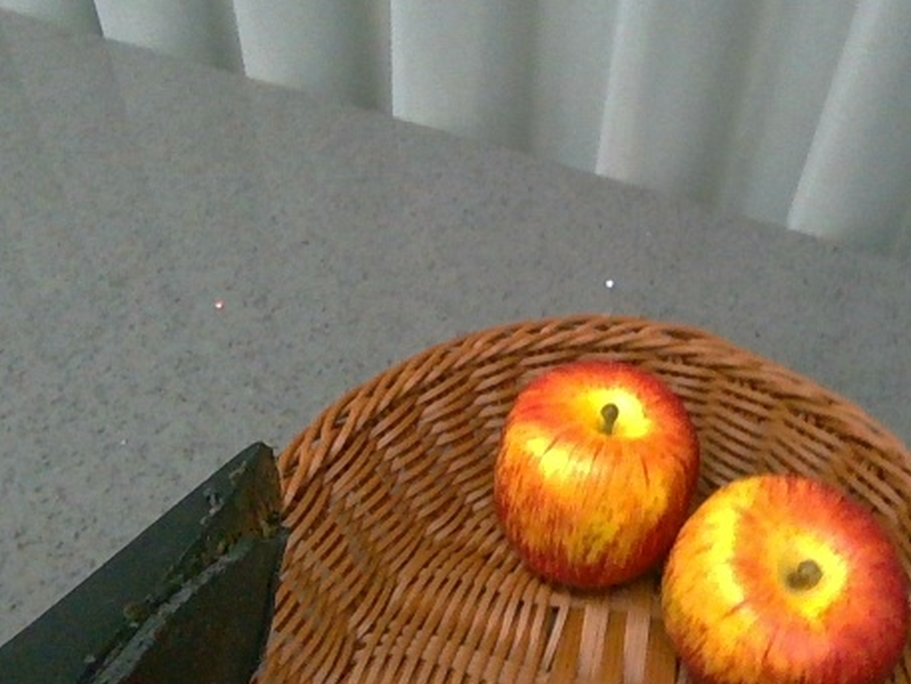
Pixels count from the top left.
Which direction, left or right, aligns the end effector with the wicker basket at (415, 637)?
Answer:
Left.
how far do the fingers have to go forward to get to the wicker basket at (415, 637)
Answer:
~10 cm.
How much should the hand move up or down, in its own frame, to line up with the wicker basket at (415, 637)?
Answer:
Down: 17 cm.
